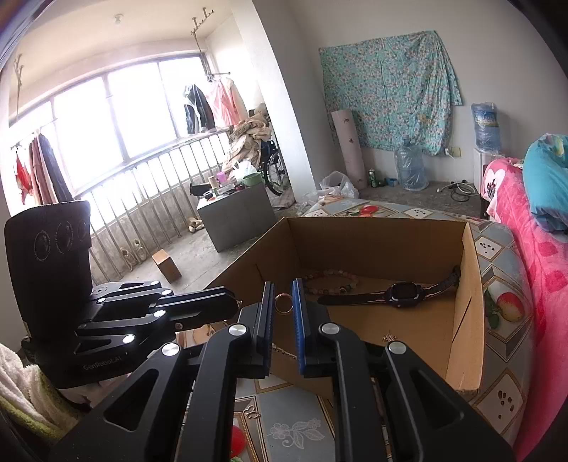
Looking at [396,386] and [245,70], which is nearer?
[396,386]

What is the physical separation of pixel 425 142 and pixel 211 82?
2.418 m

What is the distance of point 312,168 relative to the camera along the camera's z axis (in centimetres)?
188.9

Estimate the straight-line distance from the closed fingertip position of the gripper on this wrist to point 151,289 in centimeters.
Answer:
10.1

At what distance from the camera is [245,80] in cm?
221.2

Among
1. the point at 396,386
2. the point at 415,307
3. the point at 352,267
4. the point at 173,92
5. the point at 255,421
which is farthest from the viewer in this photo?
the point at 173,92

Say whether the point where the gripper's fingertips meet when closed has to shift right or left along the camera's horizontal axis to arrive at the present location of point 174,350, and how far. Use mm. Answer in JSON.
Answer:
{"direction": "left", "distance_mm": 40}

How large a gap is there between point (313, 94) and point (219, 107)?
41.08 inches

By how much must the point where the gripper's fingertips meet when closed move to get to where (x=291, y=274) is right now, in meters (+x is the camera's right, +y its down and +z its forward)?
(0.018, 0.037, 0.265)

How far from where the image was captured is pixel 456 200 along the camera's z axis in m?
1.317

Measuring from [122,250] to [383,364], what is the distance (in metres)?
2.608

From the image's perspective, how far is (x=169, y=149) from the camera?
2192 millimetres

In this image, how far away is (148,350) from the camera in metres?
0.084

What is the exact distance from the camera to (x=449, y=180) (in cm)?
158.7

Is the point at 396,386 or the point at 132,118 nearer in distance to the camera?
the point at 396,386

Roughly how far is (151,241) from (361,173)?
7.902ft

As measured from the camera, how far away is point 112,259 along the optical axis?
6.056 ft

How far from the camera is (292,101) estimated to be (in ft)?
5.238

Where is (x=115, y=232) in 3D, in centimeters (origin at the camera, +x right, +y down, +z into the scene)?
(-180.4, -1.8, 187.2)

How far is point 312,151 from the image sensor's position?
186.6cm

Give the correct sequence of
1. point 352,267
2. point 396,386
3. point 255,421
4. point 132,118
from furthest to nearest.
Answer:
point 132,118 → point 352,267 → point 255,421 → point 396,386

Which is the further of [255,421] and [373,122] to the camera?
[373,122]

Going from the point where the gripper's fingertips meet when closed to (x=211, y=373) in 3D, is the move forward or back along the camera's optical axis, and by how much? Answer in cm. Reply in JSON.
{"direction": "back", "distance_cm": 7.4}

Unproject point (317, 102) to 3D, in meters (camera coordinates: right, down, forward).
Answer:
(0.356, -1.297, 1.835)

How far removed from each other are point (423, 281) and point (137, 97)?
2.932 meters

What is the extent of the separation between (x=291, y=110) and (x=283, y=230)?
163.6 cm

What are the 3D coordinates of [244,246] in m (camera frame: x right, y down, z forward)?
(-0.293, 0.095, 1.681)
